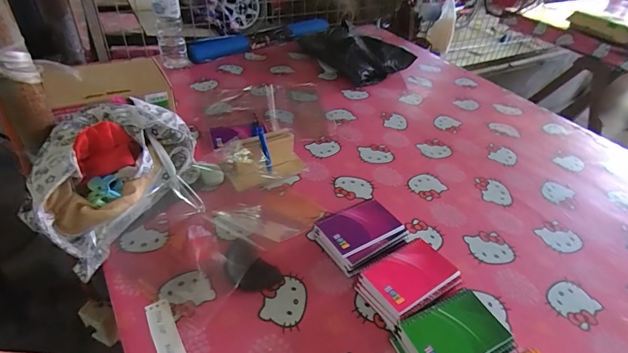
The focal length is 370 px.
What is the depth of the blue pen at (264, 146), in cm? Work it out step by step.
Opposite edges: (255, 113), (268, 170)
Physical span across the line of sight ~ 11.6 cm
Span in the image = sqrt((268 - 255)**2 + (170 - 113)**2) = 58 px
Distance from the camera = focal length * physical span / span in the image = 370 * 11.6 / 58 = 74.0 cm
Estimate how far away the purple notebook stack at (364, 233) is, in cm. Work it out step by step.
Opposite edges: (327, 254), (389, 212)
Physical span across the line of sight ~ 12.8 cm
Span in the image = sqrt((389 - 327)**2 + (254 - 212)**2) = 75 px
Distance from the camera = focal length * physical span / span in the image = 370 * 12.8 / 75 = 63.1 cm
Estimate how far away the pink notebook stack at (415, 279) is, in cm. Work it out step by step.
Opposite edges: (370, 305), (444, 256)
Physical span across the line of sight ~ 13.6 cm
Span in the image = sqrt((444 - 370)**2 + (305 - 256)**2) = 89 px
Distance from the camera = focal length * physical span / span in the image = 370 * 13.6 / 89 = 56.5 cm
